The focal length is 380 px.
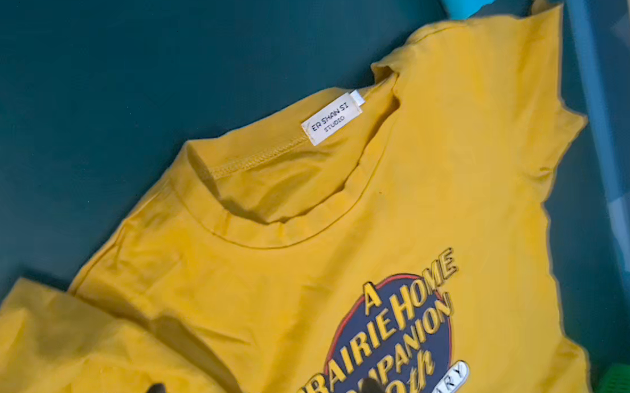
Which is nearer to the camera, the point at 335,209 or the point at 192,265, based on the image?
the point at 192,265

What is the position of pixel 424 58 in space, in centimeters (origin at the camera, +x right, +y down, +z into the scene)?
(8.7, -10.6, 31.8)

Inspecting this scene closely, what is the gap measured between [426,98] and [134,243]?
0.248 m

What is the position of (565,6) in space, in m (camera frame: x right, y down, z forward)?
(0.277, -0.202, 0.452)

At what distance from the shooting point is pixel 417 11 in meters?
0.312

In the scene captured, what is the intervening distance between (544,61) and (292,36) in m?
0.312

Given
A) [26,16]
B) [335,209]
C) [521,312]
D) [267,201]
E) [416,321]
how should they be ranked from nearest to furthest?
[26,16], [267,201], [335,209], [416,321], [521,312]

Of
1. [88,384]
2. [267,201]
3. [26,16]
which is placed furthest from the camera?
[267,201]

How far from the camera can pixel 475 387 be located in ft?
1.390

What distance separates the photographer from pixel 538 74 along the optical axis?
0.422 metres

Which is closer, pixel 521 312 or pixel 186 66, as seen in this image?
pixel 186 66

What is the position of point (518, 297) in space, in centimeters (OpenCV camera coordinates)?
(21.4, 9.8, 45.7)

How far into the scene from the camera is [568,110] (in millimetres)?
476

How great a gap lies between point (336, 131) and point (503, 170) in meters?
0.219

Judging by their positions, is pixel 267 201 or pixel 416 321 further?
pixel 416 321

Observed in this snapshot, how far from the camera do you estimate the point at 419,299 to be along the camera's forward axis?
0.351 m

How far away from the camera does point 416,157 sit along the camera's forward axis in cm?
32.7

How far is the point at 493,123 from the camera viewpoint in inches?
15.27

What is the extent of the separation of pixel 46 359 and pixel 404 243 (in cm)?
25.6

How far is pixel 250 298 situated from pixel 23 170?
145 mm

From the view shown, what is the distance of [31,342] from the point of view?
17.1cm

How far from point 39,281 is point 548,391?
54.5cm

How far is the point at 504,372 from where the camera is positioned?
1.499 feet
